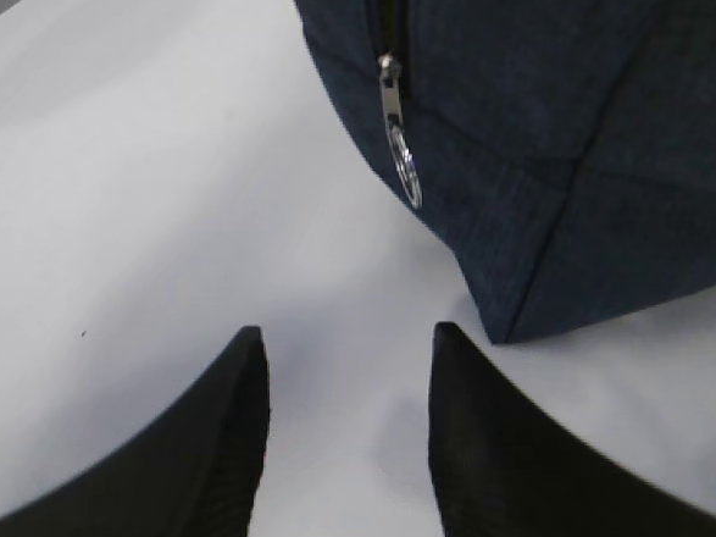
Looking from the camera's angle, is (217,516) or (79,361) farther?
(79,361)

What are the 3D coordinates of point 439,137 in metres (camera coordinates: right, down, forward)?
(0.022, -0.035, 0.159)

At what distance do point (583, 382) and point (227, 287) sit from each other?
159mm

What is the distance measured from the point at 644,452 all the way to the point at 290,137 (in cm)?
23.2

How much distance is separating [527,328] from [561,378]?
0.028 meters

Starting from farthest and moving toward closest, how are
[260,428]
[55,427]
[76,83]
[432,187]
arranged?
[76,83] → [55,427] → [432,187] → [260,428]

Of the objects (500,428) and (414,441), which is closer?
(500,428)

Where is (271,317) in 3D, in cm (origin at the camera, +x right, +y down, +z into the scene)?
(-3.8, 2.2, 26.5)

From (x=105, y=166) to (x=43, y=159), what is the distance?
0.056 m

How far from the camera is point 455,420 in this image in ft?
0.324

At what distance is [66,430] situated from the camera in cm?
25.8

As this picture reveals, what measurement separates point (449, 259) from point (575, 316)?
7.4cm

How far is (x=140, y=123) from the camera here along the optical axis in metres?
0.385

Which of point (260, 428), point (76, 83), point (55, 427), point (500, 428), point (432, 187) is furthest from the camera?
point (76, 83)

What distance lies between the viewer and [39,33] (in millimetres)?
513

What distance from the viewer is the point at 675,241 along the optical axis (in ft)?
0.505

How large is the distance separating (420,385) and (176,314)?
0.400 feet

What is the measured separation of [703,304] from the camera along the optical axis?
221 millimetres

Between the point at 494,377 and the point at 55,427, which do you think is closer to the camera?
the point at 494,377

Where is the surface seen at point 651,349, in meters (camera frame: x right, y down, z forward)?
(0.104, 0.028, 0.216)

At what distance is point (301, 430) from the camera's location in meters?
0.230

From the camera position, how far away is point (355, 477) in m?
0.215

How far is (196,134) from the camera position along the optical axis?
36.1 centimetres
